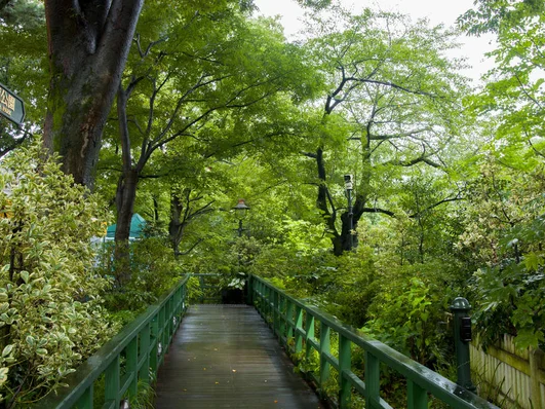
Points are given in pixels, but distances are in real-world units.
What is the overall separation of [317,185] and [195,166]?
684 cm

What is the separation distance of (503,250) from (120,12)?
4.27 m

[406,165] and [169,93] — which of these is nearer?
[169,93]

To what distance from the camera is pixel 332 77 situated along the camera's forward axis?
1873cm

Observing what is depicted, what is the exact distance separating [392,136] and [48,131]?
1625cm

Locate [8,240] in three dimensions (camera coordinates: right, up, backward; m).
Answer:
(-1.31, -0.18, -2.50)

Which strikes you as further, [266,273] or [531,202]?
[266,273]

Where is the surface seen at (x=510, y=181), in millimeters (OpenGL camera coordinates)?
(3406, 330, -7172)

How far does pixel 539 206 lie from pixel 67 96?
4.78 metres

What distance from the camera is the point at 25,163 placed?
3101 millimetres

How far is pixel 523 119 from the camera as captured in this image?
43.9 feet

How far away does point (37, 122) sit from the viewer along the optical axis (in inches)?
583

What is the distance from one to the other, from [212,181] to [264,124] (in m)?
2.41

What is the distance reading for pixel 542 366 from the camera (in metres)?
4.72

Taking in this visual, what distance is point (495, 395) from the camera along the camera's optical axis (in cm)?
565

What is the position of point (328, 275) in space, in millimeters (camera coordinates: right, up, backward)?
(1225, -1547, -10881)

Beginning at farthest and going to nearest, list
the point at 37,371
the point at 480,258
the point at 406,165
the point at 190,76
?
the point at 406,165 → the point at 190,76 → the point at 480,258 → the point at 37,371

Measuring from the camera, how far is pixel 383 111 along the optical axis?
63.2 ft

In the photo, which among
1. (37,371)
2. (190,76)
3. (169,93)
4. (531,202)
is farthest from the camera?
(169,93)

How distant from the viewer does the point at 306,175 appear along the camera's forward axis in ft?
57.2

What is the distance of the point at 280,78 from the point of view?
1134cm

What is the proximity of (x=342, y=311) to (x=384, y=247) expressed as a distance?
2286 mm

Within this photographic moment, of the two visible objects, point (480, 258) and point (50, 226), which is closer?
point (50, 226)
